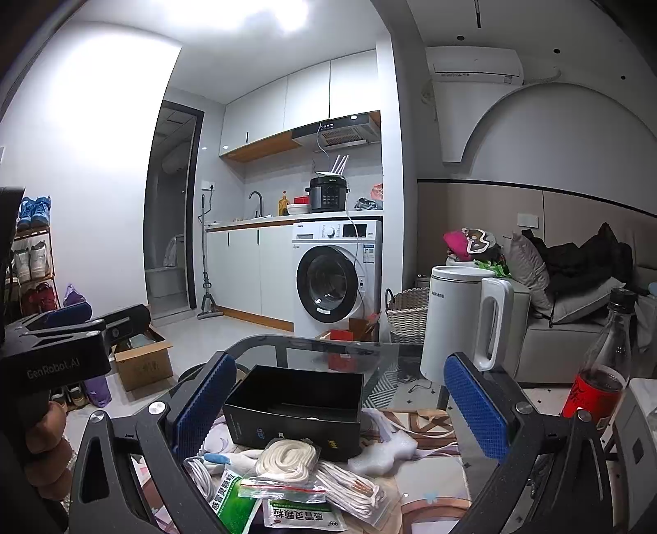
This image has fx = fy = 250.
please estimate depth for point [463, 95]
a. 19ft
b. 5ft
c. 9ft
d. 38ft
b.
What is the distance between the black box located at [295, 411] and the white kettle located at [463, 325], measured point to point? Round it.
1ft
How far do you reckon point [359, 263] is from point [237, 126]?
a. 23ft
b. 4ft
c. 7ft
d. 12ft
c.
